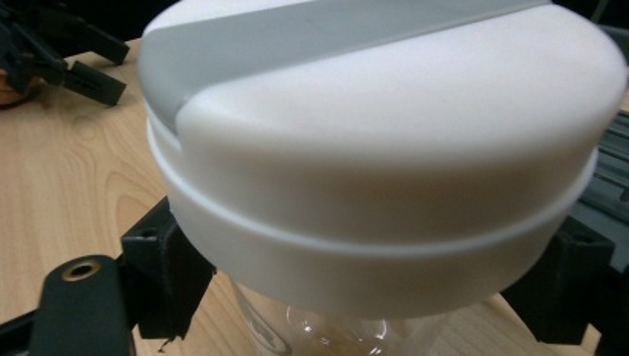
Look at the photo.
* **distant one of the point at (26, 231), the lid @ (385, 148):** The point at (26, 231)
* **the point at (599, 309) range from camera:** 3 inches
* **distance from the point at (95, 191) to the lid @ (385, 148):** 9 inches
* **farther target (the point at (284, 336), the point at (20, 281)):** The point at (20, 281)
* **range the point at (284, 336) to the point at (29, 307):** 5 inches
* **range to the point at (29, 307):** 6 inches
